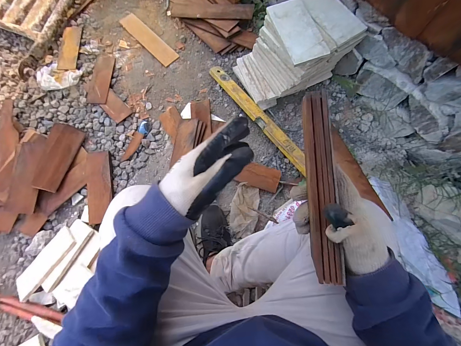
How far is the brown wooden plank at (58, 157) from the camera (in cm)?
80.3
